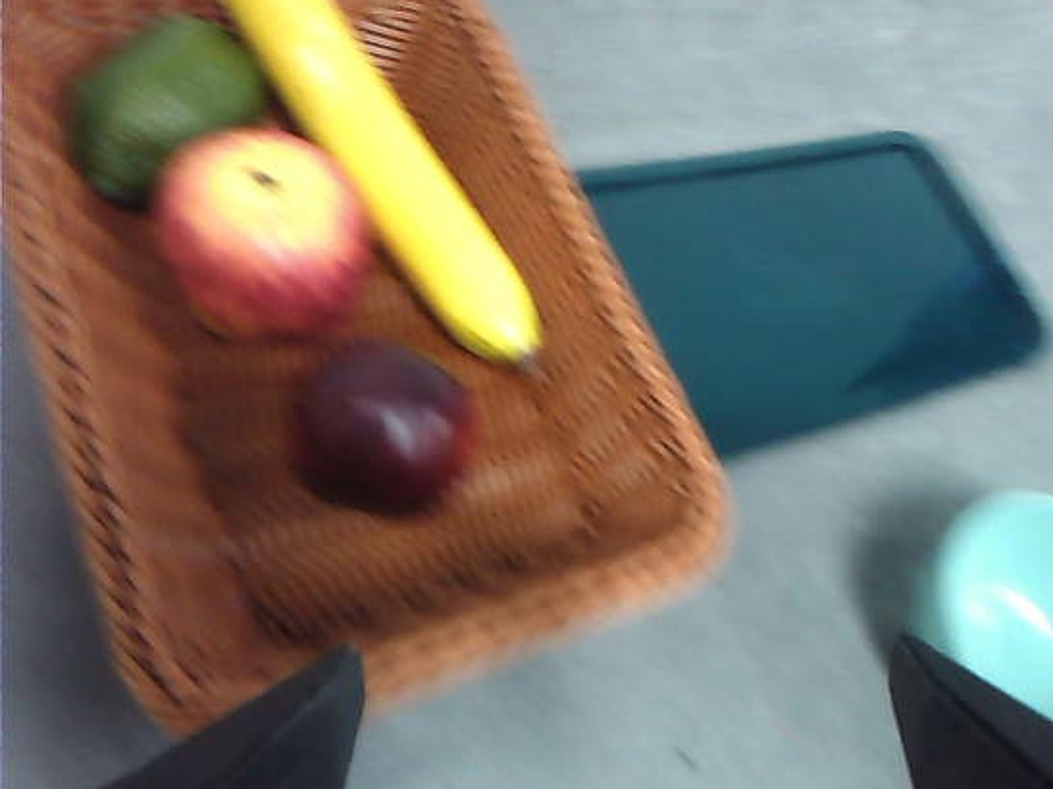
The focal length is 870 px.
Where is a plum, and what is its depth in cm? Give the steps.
Location: (384, 424)
Endpoints: (294, 407), (466, 450)
Size in pixels = √((466 − 294)² + (450 − 407)²) = 177 px
True size ≈ 5.7 cm
Distance from the camera = focal length × true size ÷ size in pixels = 870 × 5.7 ÷ 177 = 28.0 cm
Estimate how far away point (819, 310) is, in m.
0.45
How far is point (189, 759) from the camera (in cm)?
9.0
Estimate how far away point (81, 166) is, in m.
0.32
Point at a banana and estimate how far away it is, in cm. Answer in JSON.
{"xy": [384, 170], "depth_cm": 34.1}
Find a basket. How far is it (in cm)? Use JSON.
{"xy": [636, 551], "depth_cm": 30.2}
